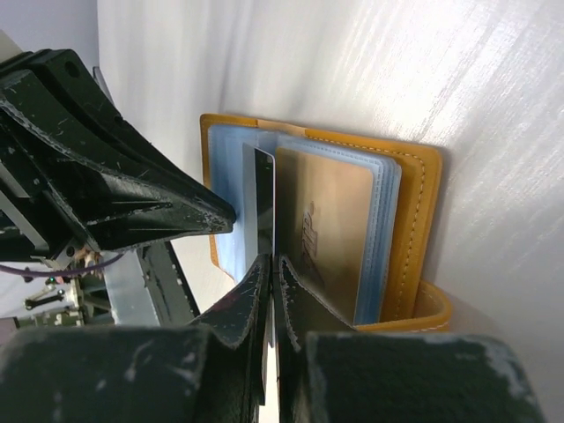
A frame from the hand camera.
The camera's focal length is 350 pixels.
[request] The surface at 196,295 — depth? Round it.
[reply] 31 cm.
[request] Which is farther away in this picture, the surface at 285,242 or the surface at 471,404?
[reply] The surface at 285,242.
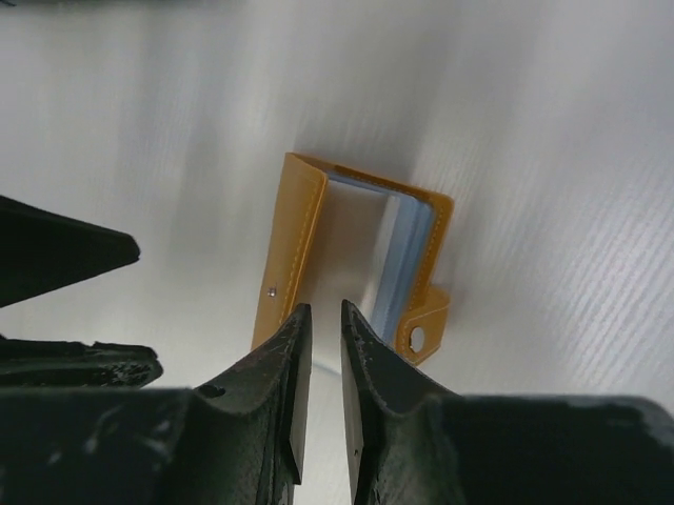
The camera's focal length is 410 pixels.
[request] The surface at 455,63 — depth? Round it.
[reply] 17 cm.
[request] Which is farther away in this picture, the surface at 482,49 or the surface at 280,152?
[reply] The surface at 280,152.
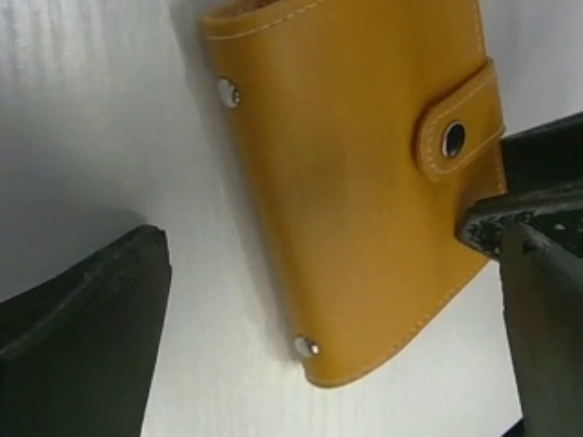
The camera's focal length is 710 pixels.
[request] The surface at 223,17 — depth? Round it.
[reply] 14 cm.
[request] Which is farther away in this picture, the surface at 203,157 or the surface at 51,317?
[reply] The surface at 203,157.
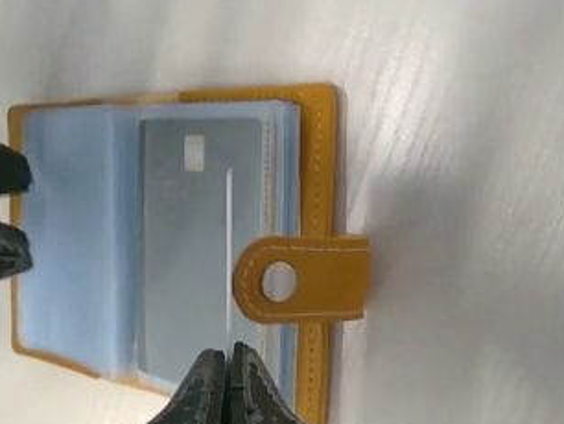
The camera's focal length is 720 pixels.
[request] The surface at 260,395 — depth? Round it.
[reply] 11 cm.
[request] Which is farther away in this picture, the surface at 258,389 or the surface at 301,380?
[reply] The surface at 301,380.
